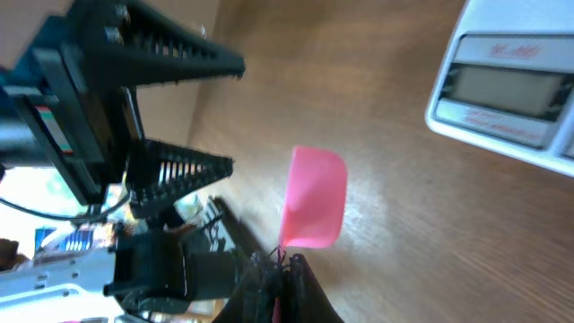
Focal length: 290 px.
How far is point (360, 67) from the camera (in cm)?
28.9
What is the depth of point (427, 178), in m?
0.213
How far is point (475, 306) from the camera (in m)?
0.175
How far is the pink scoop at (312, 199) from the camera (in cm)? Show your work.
Real span ≈ 2.1 cm
Edges: (286, 195), (343, 204)
Span in the image = √((343 - 286)² + (204 - 195)²) = 58 px
Distance from the camera = focal length × real span / span in the image = 290 × 2.1 / 58 = 10.5 cm
